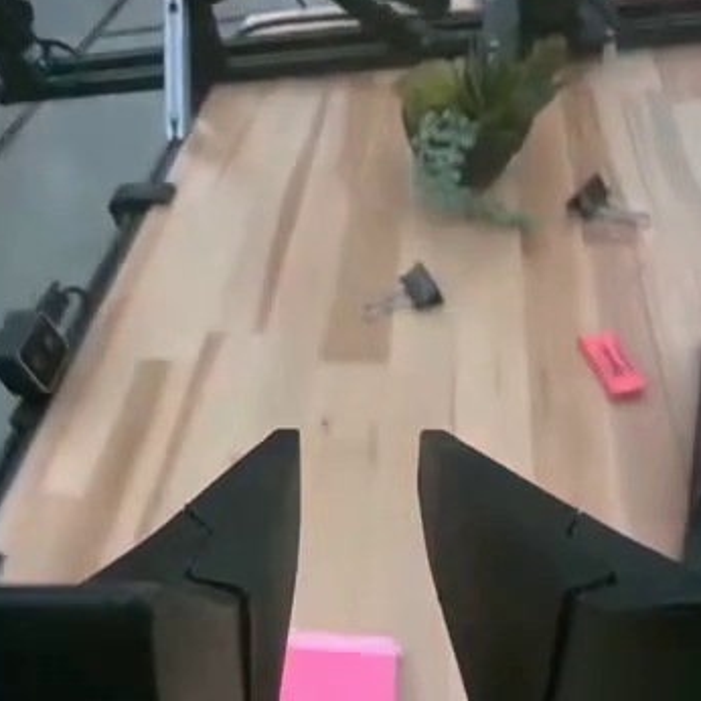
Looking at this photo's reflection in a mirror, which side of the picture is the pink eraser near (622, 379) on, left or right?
left
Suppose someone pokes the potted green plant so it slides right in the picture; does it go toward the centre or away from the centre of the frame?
away from the centre
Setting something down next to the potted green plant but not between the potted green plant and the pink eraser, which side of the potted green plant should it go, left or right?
left
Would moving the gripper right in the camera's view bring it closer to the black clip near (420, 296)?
yes
